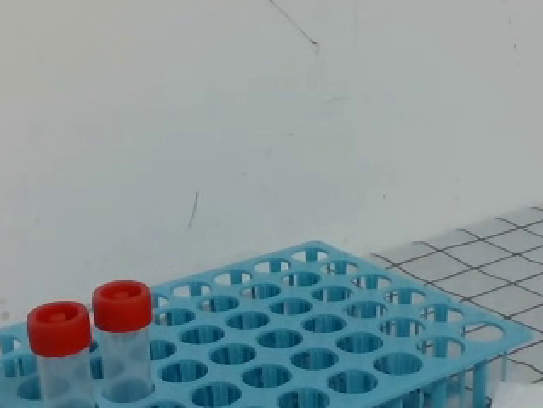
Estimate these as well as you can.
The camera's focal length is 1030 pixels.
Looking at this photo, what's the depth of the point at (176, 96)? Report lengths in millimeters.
~723 mm

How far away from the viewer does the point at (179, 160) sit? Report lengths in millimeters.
~741 mm

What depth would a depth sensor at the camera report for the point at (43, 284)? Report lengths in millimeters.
~702 mm

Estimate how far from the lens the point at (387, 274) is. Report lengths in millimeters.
~726 mm

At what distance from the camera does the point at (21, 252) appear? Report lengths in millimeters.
~686 mm

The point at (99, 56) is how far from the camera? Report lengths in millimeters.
~680 mm

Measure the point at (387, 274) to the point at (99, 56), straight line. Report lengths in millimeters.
~246 mm

